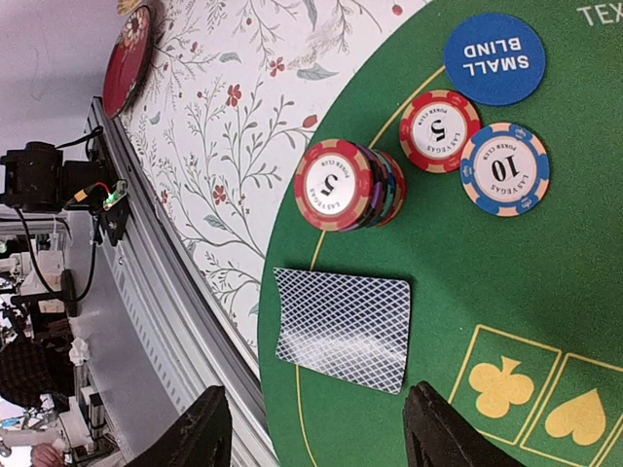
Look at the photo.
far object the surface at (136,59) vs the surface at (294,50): the surface at (136,59)
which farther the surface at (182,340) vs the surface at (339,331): the surface at (182,340)
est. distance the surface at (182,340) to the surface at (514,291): 11.2 inches
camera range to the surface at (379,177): 5.2 inches
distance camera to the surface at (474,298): 5.3 inches
